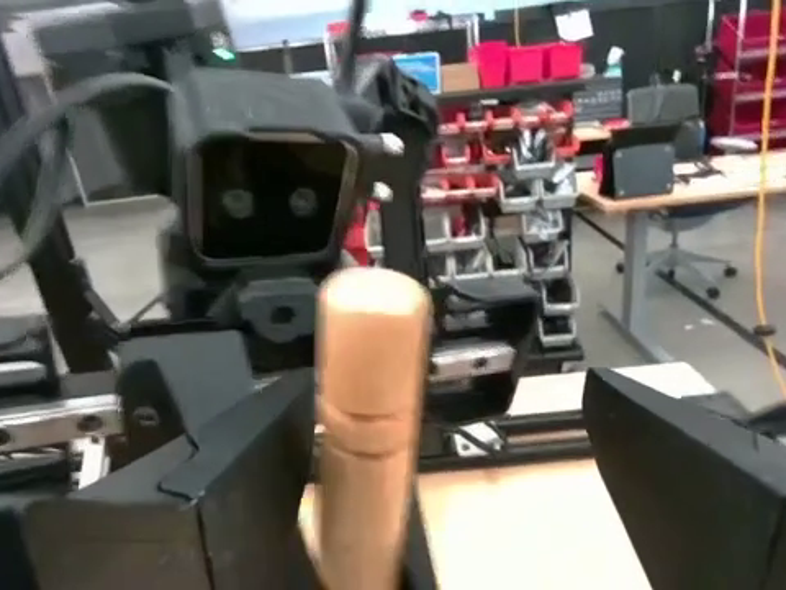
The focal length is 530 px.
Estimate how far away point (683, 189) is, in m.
2.212
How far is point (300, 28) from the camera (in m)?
4.457
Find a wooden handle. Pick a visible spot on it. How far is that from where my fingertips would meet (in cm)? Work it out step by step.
Where the fingertips would meet: pixel (447, 388), depth ≈ 10.9 cm
Wooden handle: pixel (377, 305), depth ≈ 7.0 cm
Ahead = object depth - fingertip depth = 7.0 - 10.9 = -3.9 cm
Right of the fingertips ≈ -1.3 cm
Down from the fingertips ≈ -1.8 cm
Total distance = √(ahead² + right² + down²) = √((-3.9)² + (-1.3)² + (-1.8)²) = 4.5 cm
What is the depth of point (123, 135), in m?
0.180
